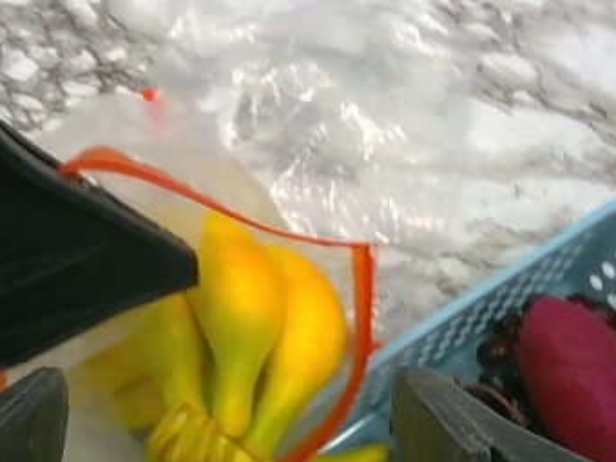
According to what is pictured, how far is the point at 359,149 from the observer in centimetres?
48.9

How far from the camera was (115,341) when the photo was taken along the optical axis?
26.4 centimetres

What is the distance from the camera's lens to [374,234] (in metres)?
0.457

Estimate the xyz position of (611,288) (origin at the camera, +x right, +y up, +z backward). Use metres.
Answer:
(0.171, -0.033, -0.410)

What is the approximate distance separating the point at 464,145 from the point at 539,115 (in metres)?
0.060

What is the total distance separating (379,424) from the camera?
38.9cm

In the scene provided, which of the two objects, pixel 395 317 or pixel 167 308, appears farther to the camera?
pixel 395 317

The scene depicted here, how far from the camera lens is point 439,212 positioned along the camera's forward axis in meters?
0.468

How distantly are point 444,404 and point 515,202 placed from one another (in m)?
0.377

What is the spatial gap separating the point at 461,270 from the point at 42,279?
29.9 centimetres

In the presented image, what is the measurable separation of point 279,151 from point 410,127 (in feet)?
0.298

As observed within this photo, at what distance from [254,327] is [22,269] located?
3.33 inches

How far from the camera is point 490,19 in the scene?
21.61 inches

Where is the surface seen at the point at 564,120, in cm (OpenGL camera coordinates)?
(17.5, 7.5, -50.7)

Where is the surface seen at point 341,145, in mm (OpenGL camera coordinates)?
(22, 56, -489)

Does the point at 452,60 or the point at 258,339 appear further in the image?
the point at 452,60

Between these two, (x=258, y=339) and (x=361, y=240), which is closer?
(x=258, y=339)

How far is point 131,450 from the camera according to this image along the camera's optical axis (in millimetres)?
384

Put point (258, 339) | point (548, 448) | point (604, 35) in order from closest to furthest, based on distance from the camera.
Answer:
point (548, 448)
point (258, 339)
point (604, 35)

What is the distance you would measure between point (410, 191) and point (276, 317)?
238 millimetres

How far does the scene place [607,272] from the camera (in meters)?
0.408

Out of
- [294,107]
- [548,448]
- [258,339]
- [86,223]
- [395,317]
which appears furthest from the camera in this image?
[294,107]

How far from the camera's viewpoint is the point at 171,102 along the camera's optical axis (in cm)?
50.0
